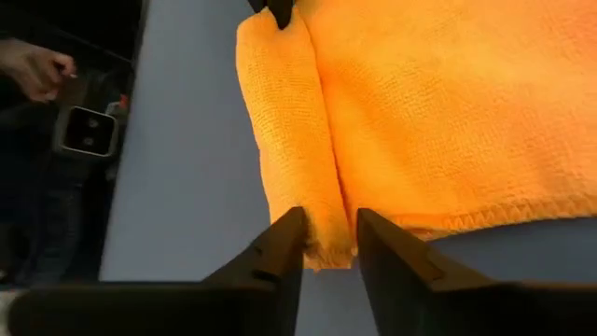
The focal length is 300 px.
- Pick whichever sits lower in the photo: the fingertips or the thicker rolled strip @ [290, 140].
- In the photo, the fingertips appear lower than the thicker rolled strip @ [290, 140].
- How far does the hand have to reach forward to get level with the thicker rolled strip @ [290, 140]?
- Looks like 30 mm.
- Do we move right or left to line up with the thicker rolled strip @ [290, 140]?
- The thicker rolled strip @ [290, 140]? left.
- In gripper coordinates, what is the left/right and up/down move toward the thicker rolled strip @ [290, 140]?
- It's 14 mm to the left and 22 mm up.
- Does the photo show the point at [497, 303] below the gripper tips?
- Yes.
